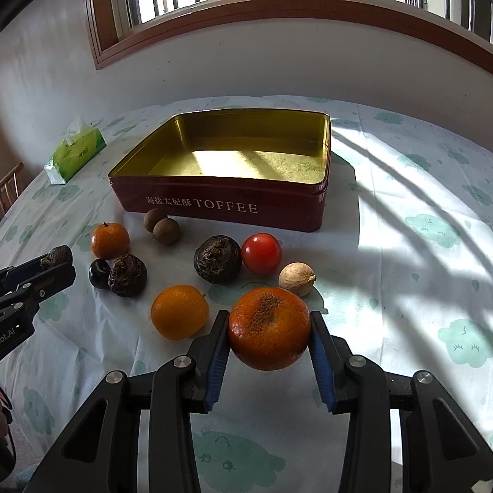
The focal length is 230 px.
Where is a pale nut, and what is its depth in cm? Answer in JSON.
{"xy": [295, 279], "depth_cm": 15.5}
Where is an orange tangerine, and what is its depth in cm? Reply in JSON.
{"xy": [269, 328], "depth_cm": 9.6}
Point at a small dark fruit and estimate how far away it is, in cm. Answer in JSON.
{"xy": [98, 273], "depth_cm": 16.8}
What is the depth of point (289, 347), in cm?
9.4
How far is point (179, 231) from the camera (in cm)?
20.2
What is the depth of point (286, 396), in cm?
12.8
